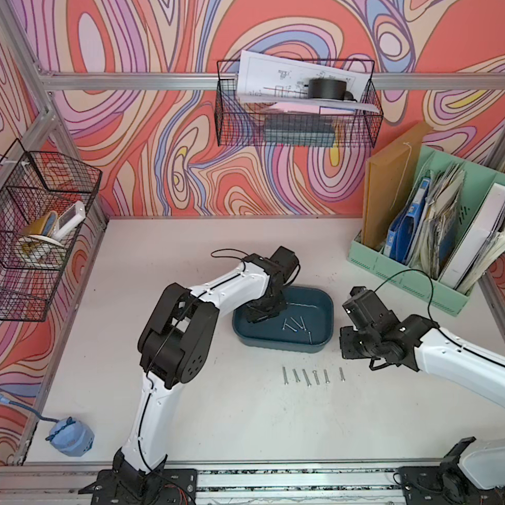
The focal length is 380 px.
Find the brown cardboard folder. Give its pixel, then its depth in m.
(390, 171), 0.889 m
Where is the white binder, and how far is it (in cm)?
(492, 211), 87.3 cm
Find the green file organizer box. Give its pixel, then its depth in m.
(439, 226), 0.911 m
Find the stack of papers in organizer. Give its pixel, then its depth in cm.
(445, 182), 94.8 cm
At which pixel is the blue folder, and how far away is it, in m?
(400, 236), 1.002 m
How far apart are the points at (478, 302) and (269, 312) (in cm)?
59.1
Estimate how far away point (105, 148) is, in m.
1.07
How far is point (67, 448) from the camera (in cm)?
75.0
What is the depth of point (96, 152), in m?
1.07
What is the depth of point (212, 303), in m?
0.58
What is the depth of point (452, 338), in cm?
56.9
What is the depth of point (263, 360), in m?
0.93
